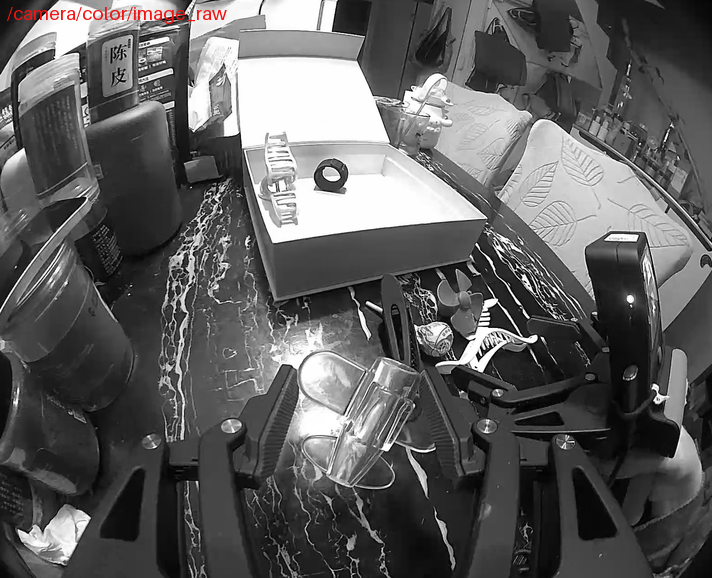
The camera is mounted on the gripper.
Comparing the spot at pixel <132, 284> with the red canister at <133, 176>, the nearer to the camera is the red canister at <133, 176>.
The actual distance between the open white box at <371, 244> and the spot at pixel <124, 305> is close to 234mm.
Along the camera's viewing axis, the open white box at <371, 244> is 228mm out.
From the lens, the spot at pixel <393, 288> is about 208mm away.
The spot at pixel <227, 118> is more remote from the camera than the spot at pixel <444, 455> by 246mm.
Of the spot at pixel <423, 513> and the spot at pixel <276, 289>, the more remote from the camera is the spot at pixel <276, 289>.
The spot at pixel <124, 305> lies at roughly 194mm from the camera.
